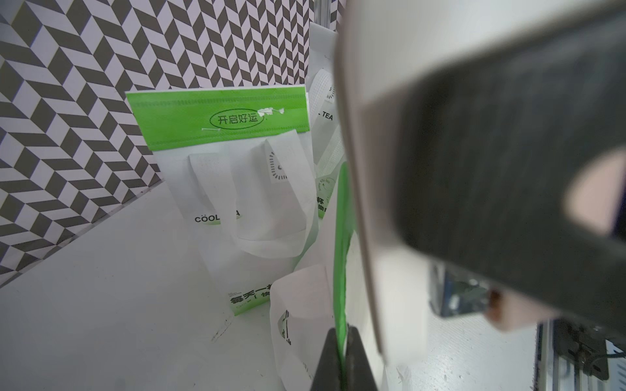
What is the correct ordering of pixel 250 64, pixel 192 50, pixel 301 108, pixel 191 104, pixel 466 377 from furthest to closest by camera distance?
pixel 250 64 → pixel 192 50 → pixel 466 377 → pixel 301 108 → pixel 191 104

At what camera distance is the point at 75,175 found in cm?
33.4

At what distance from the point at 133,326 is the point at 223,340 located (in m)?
0.124

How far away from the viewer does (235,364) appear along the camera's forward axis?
11.36 inches

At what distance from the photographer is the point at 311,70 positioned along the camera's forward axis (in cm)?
27.4

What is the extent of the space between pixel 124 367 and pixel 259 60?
0.567 meters

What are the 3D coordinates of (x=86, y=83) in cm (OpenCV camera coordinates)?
(-33.5, -16.2, 30.0)

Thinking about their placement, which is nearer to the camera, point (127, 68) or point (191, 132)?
point (191, 132)

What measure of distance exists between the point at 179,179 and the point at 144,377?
271 millimetres

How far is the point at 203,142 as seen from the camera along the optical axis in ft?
0.516

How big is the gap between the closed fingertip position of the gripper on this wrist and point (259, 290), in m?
0.231

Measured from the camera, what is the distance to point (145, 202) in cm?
40.2

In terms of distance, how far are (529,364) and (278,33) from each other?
2.505 feet

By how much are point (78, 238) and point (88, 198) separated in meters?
0.062

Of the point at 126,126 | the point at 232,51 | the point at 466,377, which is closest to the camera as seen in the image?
the point at 466,377

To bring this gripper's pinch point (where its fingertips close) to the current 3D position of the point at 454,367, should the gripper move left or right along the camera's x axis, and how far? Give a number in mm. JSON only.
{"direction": "right", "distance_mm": 173}

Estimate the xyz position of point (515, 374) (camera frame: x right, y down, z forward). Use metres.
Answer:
(0.267, 0.226, 0.319)

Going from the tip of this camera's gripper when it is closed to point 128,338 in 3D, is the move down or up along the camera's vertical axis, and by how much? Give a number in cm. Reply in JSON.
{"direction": "down", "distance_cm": 11.0}

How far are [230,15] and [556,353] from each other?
30.38 inches

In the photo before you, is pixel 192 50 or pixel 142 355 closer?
pixel 142 355

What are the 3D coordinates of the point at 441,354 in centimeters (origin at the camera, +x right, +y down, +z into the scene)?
(15.9, 19.8, 32.2)

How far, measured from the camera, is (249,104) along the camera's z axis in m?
0.157

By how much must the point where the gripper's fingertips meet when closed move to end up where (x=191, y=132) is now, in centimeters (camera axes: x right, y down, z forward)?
(-9.8, -10.1, 5.6)

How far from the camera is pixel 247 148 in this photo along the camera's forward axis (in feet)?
0.566

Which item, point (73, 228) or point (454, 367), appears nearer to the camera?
point (454, 367)

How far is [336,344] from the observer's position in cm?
7.9

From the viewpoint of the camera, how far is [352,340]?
8.4 centimetres
